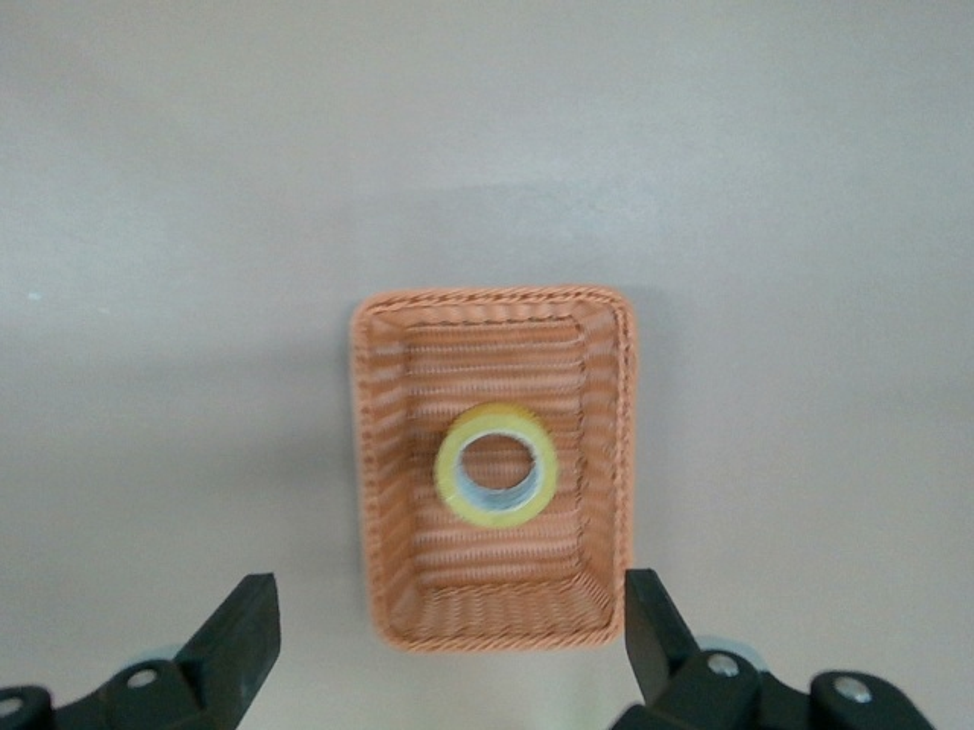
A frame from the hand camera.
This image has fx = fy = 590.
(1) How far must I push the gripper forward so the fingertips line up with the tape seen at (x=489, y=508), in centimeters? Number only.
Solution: 39.0
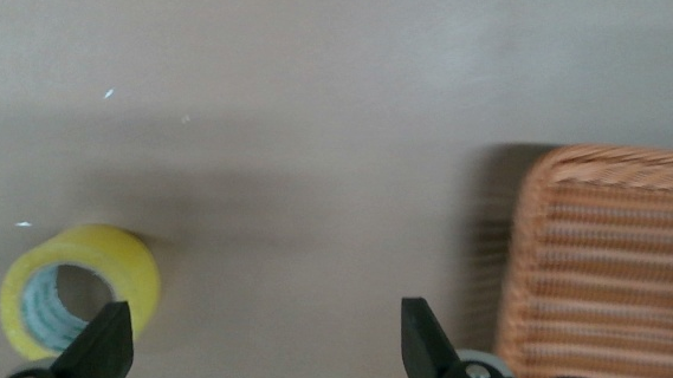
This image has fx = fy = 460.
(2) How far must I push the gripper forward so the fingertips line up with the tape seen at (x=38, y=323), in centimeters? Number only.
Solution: 17.3
